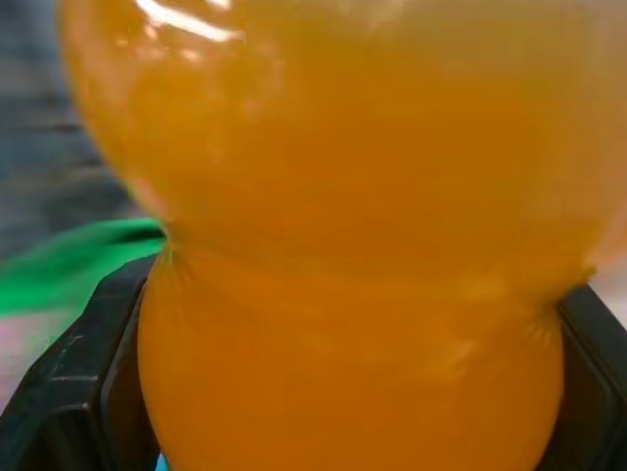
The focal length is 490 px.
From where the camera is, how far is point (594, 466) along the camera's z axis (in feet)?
0.212

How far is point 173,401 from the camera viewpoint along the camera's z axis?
6.2cm

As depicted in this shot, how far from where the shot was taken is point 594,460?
0.065m

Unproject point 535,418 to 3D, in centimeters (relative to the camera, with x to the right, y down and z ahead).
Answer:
(3.1, 2.5, 6.8)

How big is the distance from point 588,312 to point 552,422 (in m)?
0.016

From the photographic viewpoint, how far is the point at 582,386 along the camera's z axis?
6.7cm

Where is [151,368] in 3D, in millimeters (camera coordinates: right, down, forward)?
(-22, 18, 63)

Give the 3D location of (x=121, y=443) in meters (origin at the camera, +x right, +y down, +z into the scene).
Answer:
(-0.025, 0.027, 0.061)

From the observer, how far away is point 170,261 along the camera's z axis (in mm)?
66

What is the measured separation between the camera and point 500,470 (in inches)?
2.61

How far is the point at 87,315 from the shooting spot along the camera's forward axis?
0.066m

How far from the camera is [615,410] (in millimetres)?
62

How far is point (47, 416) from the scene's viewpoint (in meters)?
0.054
